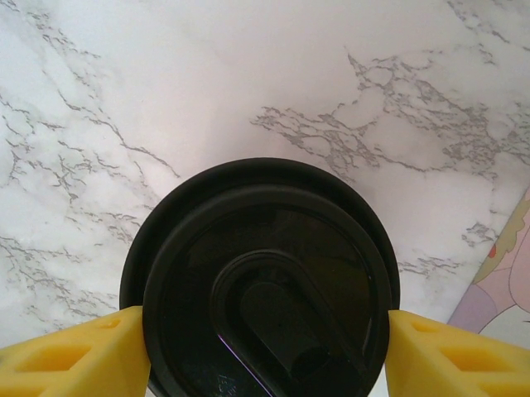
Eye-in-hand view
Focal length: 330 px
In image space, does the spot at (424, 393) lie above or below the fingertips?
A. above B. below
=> B
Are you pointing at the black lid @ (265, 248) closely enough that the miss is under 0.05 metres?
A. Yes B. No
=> A
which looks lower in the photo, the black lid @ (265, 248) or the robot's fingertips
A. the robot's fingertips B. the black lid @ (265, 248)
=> A
